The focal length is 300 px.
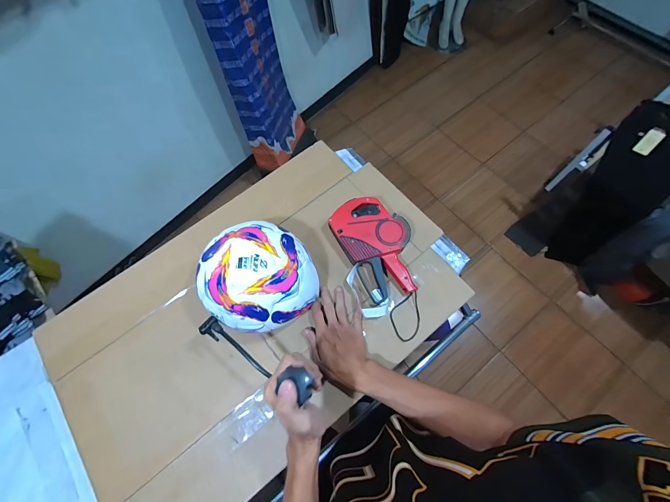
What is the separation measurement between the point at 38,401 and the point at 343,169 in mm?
772

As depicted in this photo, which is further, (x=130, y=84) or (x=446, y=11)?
(x=446, y=11)

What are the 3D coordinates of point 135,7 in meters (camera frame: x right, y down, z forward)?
(-0.810, -0.990, 1.218)

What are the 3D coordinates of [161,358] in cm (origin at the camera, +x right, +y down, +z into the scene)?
(-33.4, 20.7, 58.0)

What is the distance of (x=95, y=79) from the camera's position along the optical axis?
1.31m

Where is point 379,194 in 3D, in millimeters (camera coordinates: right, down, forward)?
(103, -131, 695)

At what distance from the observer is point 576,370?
1.62 metres

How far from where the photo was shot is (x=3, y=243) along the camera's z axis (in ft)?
2.70

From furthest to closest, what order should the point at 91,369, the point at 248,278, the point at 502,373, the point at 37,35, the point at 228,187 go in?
1. the point at 228,187
2. the point at 502,373
3. the point at 37,35
4. the point at 91,369
5. the point at 248,278

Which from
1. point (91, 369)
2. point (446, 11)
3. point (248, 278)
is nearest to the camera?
point (248, 278)

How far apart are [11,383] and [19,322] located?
0.584 feet

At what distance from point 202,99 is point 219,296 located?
146.1 cm

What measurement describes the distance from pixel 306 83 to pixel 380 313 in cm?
168.7

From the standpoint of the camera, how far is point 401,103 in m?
2.11

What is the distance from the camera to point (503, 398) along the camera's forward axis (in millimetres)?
1473

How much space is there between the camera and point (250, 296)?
0.47m

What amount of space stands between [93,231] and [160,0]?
109.0 centimetres

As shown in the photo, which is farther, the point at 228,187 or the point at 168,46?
the point at 228,187

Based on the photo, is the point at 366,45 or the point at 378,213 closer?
the point at 378,213

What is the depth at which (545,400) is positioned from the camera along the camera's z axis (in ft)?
4.50

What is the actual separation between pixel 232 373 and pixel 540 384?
194.8 cm

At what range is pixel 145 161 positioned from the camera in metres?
1.59

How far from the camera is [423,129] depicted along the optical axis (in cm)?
192.3
